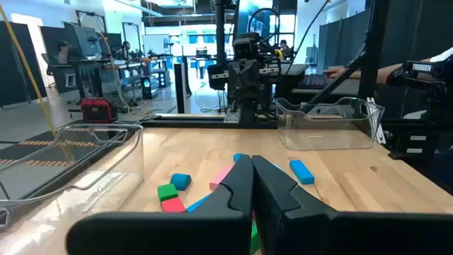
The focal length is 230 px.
> Does nudging the green block at (167, 193) on its right side, as the camera sees it, move it farther or closer, relative to the blue block at (306, 177)?
farther
> In a swap of the green block at (167, 193) and the blue block at (306, 177), is the green block at (167, 193)'s trip across the image toward the left or right?
right
